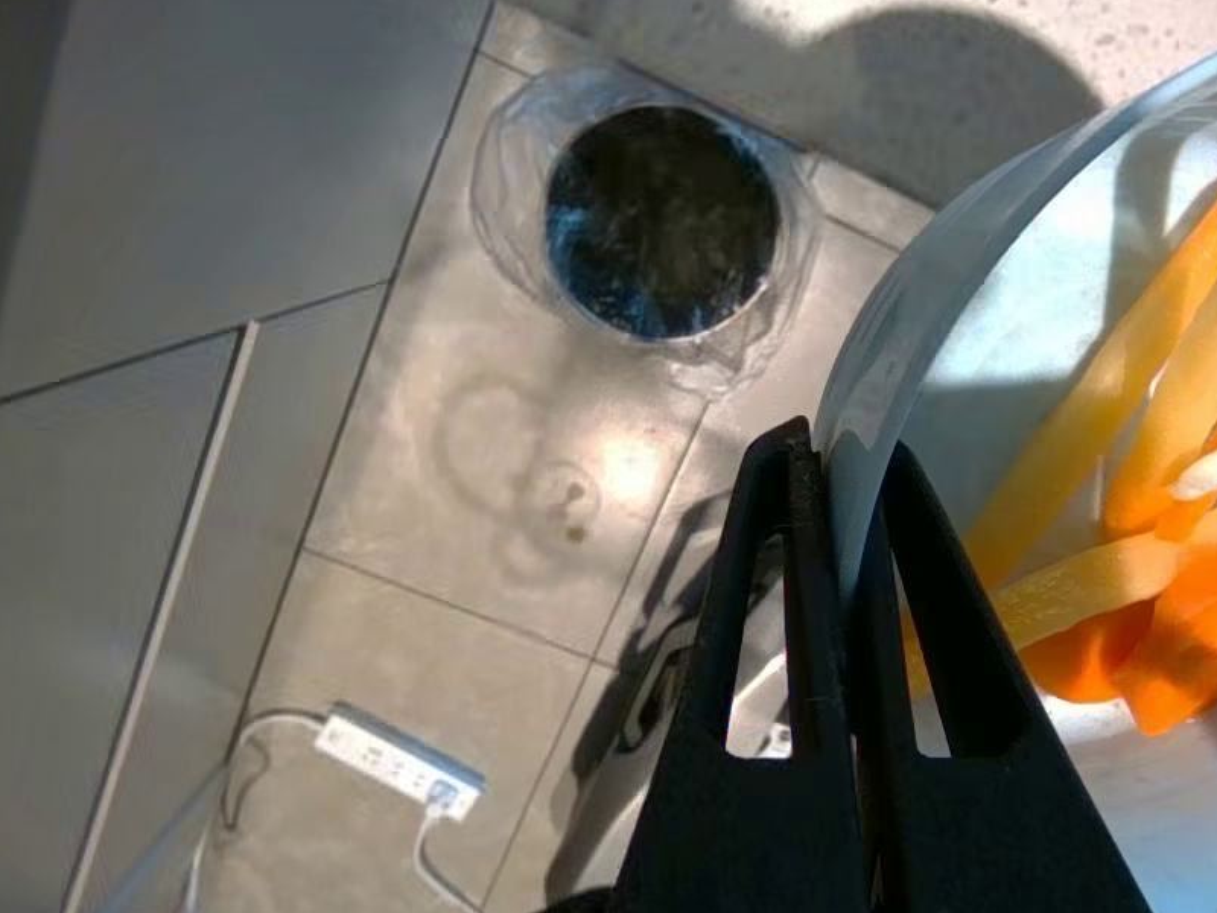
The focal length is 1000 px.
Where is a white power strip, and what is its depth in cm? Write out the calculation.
Pixel: (358, 740)
Endpoints: (325, 721), (474, 801)
Apparent size = sqrt((474 - 325)**2 + (801 - 721)**2) = 169 px
True size ~ 20.8 cm
Depth = focal length * true size / apparent size = 1000 * 20.8 / 169 = 123.1 cm
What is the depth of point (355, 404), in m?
1.107
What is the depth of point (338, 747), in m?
1.226
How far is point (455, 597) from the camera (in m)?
1.195
